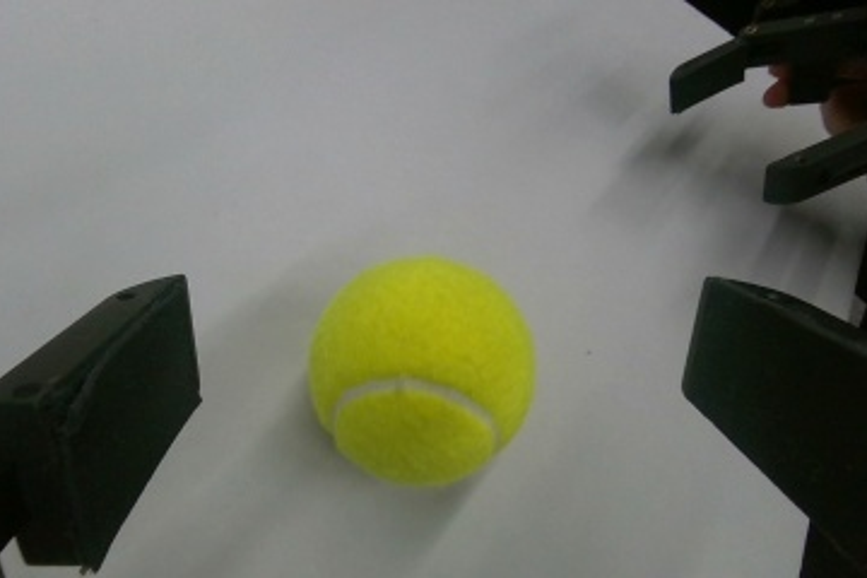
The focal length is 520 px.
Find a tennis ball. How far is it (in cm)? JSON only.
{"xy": [422, 348], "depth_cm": 12.7}
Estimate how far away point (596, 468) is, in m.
0.199
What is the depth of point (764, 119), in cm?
37.0
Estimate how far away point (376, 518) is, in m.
0.166
